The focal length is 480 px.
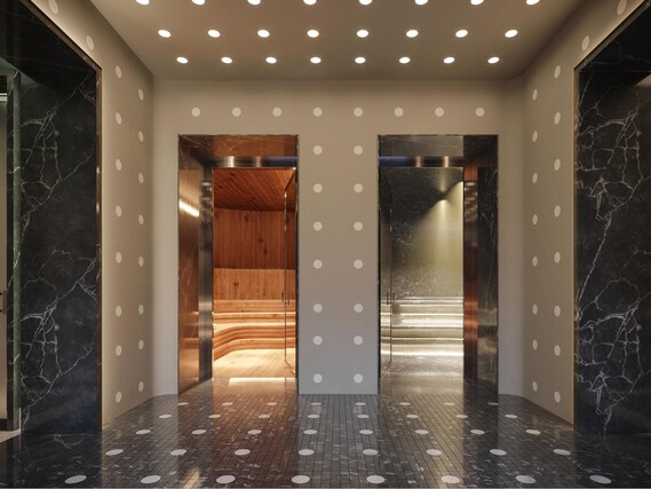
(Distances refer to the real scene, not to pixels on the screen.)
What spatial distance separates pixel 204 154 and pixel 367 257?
259 cm

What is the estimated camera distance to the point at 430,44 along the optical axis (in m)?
4.78

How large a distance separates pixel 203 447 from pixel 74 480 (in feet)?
3.00

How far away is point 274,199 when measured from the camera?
34.5ft

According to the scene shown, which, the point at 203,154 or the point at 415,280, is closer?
the point at 203,154

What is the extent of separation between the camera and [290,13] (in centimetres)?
427

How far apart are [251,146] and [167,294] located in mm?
2085

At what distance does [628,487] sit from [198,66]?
214 inches

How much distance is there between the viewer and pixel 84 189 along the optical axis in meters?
4.30

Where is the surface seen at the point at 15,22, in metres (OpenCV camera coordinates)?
(-2.28, -1.64, 3.59)

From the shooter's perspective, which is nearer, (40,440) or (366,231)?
(40,440)

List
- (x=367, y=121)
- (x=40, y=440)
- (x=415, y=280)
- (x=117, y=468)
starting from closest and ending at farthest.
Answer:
(x=117, y=468)
(x=40, y=440)
(x=367, y=121)
(x=415, y=280)

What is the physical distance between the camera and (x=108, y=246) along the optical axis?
453cm

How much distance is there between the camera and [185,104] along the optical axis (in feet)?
19.1

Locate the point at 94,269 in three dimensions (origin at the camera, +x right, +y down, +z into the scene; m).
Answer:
(-2.04, 0.22, 4.29)

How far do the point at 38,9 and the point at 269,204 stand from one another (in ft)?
25.0

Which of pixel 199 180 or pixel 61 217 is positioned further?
pixel 199 180

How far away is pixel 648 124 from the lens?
4129 mm

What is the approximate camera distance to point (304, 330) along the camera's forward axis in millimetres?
5622

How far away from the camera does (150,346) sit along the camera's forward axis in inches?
219

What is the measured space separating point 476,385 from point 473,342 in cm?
54

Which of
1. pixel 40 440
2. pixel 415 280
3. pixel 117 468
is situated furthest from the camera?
pixel 415 280

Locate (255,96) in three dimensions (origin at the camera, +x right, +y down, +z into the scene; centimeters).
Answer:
(-84, -178, 578)
